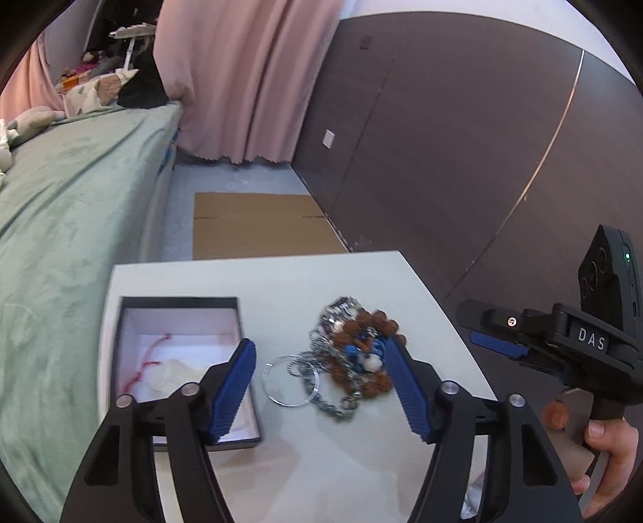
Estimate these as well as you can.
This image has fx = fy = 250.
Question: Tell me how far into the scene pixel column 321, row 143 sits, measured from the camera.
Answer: 129.5 centimetres.

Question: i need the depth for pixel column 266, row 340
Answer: 24.1 centimetres.

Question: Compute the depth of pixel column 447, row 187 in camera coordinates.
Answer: 66.7 centimetres.

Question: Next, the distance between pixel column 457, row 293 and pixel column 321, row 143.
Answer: 111.3 centimetres.

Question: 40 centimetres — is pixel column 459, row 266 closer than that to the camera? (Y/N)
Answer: N.

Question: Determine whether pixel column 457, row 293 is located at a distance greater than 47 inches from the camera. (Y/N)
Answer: N.

